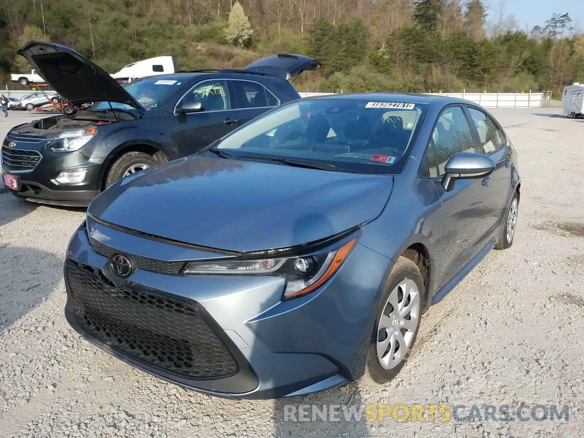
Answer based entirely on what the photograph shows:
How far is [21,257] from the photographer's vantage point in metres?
4.23

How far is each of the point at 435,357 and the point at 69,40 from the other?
79140 millimetres

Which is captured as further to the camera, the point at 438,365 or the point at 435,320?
the point at 435,320

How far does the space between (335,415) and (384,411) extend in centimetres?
25

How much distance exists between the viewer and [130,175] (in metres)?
2.94

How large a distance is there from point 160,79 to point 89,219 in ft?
15.2

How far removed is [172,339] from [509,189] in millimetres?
3558

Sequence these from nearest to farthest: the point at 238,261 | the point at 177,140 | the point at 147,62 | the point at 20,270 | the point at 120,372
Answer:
the point at 238,261 < the point at 120,372 < the point at 20,270 < the point at 177,140 < the point at 147,62

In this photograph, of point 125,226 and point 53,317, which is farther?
point 53,317

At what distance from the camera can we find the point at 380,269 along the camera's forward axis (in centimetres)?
222

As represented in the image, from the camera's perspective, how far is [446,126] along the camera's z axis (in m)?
3.34

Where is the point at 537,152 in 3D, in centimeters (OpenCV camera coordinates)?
(646, -175, 1238)

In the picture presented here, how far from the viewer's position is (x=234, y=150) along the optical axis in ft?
11.0

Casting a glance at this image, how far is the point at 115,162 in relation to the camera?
18.0 ft

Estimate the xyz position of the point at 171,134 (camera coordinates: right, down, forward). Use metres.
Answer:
(-1.53, -1.06, 5.93)

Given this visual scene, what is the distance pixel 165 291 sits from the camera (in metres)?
1.95

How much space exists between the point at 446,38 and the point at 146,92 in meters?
71.9

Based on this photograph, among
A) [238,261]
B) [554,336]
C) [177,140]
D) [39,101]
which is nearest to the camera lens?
[238,261]

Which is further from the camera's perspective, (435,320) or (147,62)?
(147,62)

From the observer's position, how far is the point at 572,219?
6012 millimetres

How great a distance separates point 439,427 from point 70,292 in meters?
2.01

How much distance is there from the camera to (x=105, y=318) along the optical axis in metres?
2.30

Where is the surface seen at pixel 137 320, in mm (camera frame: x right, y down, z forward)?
(-691, 454, 2105)
